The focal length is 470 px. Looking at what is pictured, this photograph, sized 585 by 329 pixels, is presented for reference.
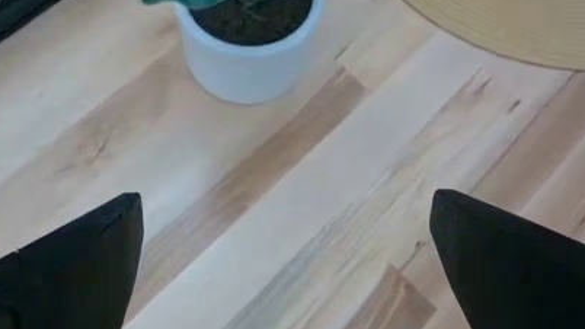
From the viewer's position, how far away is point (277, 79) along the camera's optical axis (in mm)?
319

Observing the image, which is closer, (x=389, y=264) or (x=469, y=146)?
(x=389, y=264)

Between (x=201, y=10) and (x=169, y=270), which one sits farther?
(x=169, y=270)

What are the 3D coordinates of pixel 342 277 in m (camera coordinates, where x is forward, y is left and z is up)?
(0.321, -0.032, -0.074)

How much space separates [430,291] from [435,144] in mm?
103

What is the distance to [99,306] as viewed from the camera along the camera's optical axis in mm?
82

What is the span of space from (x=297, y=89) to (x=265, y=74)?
0.178ft

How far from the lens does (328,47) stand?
0.369 m

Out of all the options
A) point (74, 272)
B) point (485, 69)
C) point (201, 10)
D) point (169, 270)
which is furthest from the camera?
point (485, 69)

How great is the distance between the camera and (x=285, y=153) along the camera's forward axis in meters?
0.340

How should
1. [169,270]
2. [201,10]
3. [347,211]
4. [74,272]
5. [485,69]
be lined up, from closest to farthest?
[74,272]
[201,10]
[169,270]
[347,211]
[485,69]

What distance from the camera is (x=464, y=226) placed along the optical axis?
0.097 metres

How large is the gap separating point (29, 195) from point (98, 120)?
0.070m

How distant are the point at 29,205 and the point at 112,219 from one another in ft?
0.870

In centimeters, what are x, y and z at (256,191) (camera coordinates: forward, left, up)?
(33.0, 2.6, -1.8)

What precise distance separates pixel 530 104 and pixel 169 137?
273 millimetres

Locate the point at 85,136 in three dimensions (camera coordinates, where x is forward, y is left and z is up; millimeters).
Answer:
(326, 150, 20)

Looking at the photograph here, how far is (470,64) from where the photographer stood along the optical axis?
37.8cm

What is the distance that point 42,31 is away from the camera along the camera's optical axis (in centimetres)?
34.5

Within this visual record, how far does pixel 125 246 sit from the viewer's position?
92 millimetres

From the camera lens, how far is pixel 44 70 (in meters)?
0.336

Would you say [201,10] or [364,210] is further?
[364,210]

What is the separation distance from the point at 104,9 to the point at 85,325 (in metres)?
0.338
